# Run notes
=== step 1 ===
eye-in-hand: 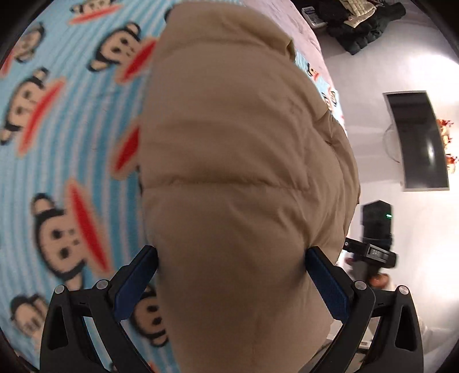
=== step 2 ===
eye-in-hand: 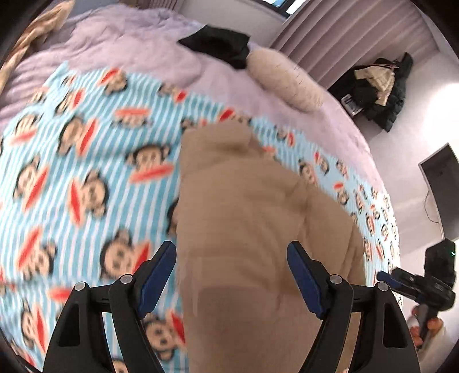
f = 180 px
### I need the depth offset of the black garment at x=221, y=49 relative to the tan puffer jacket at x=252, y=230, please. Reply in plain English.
0.351 m farther.

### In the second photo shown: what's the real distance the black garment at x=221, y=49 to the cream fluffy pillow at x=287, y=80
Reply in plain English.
roughly 0.299 m

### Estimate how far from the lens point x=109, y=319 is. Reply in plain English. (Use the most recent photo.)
0.137 m from the camera.

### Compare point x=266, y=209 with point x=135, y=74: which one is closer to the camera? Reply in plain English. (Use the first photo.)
Point x=266, y=209 is nearer the lens.

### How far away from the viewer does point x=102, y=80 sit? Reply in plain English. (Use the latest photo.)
The camera is 0.226 m from point x=102, y=80.

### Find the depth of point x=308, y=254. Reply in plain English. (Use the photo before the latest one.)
Point x=308, y=254 sits about 0.100 m away.

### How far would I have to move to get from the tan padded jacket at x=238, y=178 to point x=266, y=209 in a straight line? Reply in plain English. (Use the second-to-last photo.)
Approximately 0.020 m.

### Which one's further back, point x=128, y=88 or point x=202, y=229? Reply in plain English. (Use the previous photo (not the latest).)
Point x=128, y=88 is the more distant one.

